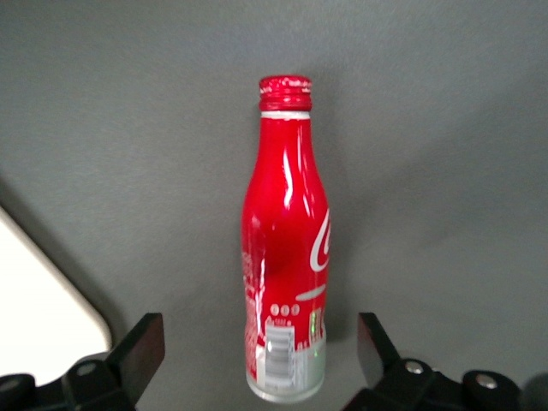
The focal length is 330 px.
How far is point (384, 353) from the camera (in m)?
0.105
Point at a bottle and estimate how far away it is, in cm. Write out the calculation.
Location: (286, 223)
Endpoints: (241, 239), (329, 239)
Apparent size = 329 − 241 = 88 px
Real size ≈ 4.6 cm
Distance from the camera = focal length × real size ÷ apparent size = 330 × 4.6 ÷ 88 = 17.2 cm
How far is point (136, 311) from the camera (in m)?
0.231
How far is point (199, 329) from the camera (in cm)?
23.3
